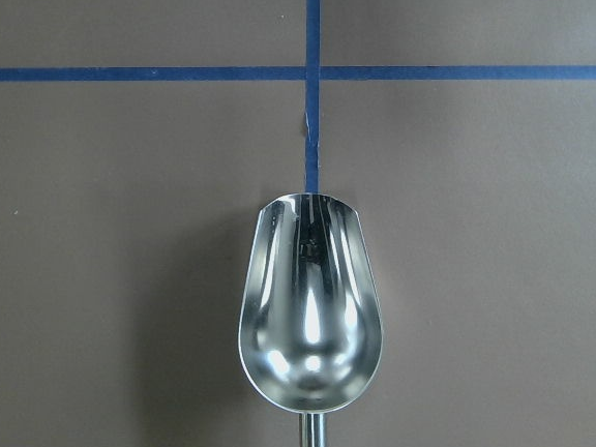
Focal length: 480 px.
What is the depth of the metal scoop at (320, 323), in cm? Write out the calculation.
Actual size ≈ 9.6 cm
Opposite edges: (241, 318), (381, 328)
Size in pixels = √((381 − 241)² + (328 − 318)²) = 140 px
Distance = focal length × actual size / size in pixels = 480 × 9.6 / 140 = 32.9 cm
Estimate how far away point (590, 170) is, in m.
0.35
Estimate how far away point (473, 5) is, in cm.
35.0
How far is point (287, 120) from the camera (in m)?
0.36
